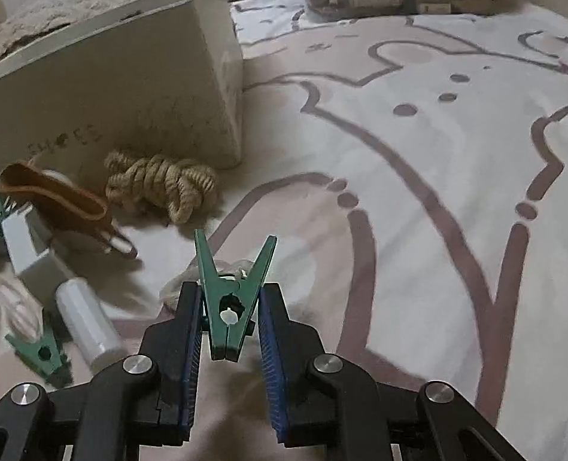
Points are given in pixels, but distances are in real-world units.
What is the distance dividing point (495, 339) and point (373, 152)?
14.6 centimetres

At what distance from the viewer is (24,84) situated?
18.6cm

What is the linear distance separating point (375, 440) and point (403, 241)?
4.76 inches

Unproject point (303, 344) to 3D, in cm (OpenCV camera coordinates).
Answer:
(0.6, 3.0, 9.5)

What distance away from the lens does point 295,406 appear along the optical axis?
74 mm

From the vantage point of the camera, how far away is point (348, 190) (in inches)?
8.14

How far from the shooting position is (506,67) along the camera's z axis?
29.5 centimetres

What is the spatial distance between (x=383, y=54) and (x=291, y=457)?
1.287 ft

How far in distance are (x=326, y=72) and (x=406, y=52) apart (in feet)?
0.332

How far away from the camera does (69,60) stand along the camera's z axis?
0.182m

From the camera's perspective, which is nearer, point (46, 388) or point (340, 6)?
point (46, 388)

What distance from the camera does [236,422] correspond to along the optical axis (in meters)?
0.118

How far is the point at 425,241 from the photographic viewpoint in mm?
168

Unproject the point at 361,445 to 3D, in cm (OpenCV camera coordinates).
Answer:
(1.6, 4.0, 6.0)

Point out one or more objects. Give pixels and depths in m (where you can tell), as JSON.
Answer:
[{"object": "box", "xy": [108, 100], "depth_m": 0.206}, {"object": "rope coil", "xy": [162, 178]}, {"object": "green clothes peg", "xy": [228, 292], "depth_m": 0.123}]

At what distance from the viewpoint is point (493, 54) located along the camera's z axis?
32.5cm

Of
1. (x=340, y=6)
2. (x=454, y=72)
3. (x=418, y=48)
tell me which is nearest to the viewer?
(x=454, y=72)

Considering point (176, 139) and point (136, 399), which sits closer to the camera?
point (136, 399)
